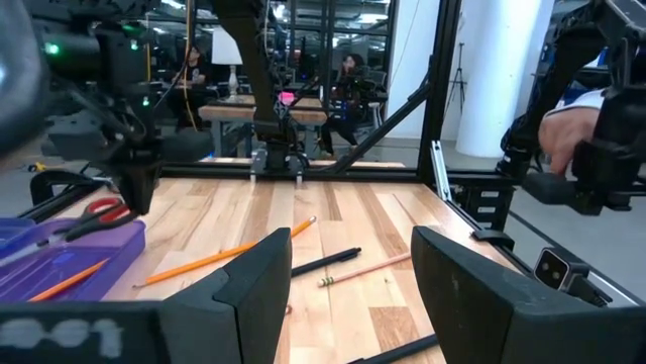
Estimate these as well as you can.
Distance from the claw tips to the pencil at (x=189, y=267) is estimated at 0.37 m.
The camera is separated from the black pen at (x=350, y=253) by 0.47 m.
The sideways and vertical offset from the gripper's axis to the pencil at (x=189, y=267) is 0.19 m left and 0.19 m down.
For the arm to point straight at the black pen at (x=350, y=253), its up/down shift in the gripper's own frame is 0.20 m down.
